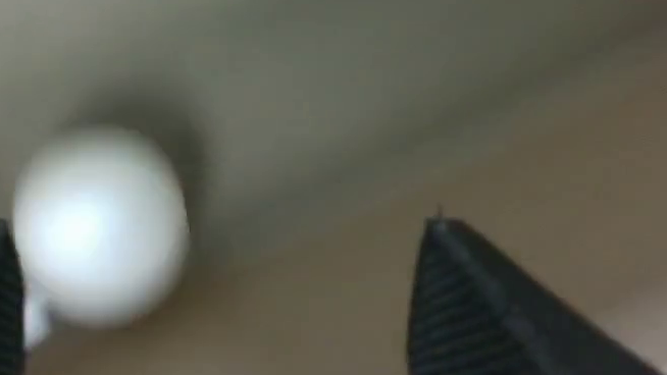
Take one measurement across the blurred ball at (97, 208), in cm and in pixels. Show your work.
Physical size: about 4.4 cm
Edge pixels: (81, 130), (121, 326)
Size in the image = sqrt((121 - 81)^2 + (326 - 130)^2) = 200 px
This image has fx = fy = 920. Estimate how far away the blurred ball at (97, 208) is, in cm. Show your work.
Distance from the camera = focal length * physical size / size in the image = 920 * 4.4 / 200 = 20.2 cm
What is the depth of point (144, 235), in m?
0.196
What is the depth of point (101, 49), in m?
0.219
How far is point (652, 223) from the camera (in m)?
0.172
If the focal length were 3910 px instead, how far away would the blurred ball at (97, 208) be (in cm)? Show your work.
Distance from the camera = focal length * physical size / size in the image = 3910 * 4.4 / 200 = 86.0 cm
